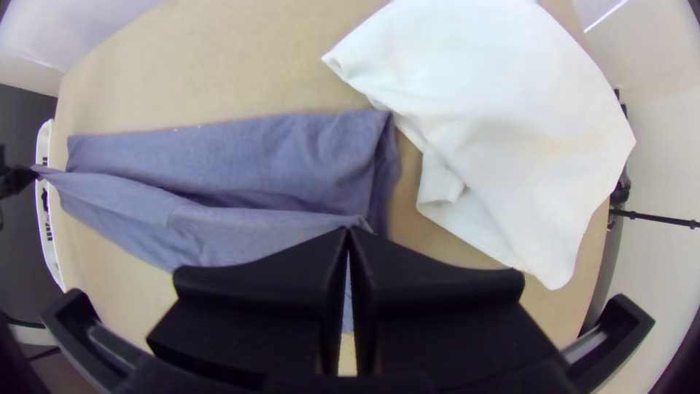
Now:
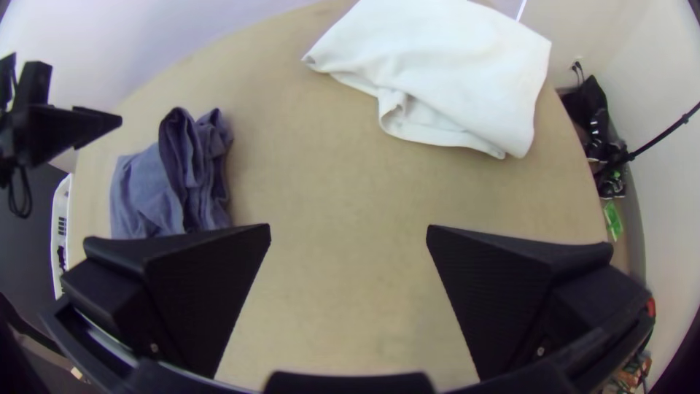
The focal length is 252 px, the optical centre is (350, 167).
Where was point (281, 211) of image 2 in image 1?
hidden
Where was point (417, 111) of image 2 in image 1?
[467, 202]
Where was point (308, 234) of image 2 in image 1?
hidden
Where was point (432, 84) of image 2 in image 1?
[500, 180]
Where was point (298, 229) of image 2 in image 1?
hidden
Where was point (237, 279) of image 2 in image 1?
on the gripper
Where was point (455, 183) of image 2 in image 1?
hidden
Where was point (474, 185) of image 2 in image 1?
hidden
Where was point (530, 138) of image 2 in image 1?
[564, 277]
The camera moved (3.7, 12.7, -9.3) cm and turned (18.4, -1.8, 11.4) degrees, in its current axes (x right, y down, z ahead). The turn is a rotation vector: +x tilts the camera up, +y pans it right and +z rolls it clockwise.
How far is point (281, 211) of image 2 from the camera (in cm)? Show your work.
Match in image 1: hidden, so can't triangulate
Depth ≈ 27.7 cm
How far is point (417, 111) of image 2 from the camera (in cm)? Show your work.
Match in image 1: (467, 202)
Lens distortion: too large to triangulate
Depth ≈ 26.7 cm
